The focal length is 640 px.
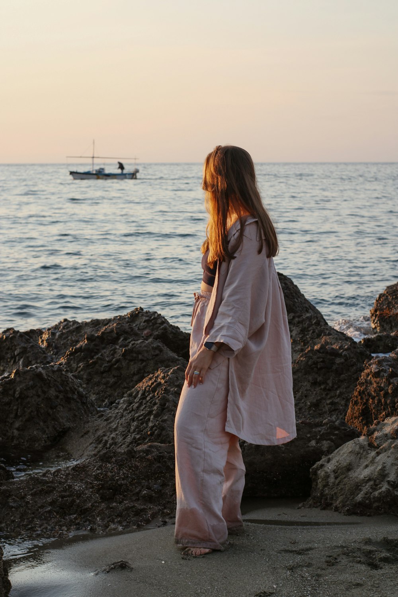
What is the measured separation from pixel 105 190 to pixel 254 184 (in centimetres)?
6367

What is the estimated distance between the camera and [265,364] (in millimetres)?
3133

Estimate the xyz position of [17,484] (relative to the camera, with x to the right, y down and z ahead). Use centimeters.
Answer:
(-105, 107, 367)

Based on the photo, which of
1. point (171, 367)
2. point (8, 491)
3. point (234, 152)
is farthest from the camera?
point (171, 367)

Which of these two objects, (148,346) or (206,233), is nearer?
(206,233)

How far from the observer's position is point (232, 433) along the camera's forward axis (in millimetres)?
2947

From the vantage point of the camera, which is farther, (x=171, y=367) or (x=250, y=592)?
(x=171, y=367)

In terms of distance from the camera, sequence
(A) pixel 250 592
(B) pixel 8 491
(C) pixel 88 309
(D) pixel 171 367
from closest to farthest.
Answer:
(A) pixel 250 592
(B) pixel 8 491
(D) pixel 171 367
(C) pixel 88 309

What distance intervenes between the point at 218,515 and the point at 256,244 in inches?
49.7

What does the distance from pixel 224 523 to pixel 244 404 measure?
0.56 metres

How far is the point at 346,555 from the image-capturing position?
2.75 m

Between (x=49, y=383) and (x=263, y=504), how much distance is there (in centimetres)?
225

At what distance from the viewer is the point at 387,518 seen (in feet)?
10.6

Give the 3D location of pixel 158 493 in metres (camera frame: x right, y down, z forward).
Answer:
(-0.23, 1.13, 3.69)

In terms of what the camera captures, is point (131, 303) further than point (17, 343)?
Yes

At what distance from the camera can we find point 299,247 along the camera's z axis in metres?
22.6

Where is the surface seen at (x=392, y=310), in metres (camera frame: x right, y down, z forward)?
(3.31, 0.21, 10.89)

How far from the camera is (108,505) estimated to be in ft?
11.7

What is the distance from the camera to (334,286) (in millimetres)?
15852

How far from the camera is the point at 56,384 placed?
527cm

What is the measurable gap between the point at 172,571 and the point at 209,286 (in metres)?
1.29

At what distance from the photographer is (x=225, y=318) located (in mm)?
2893

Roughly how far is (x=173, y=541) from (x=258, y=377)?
2.91ft
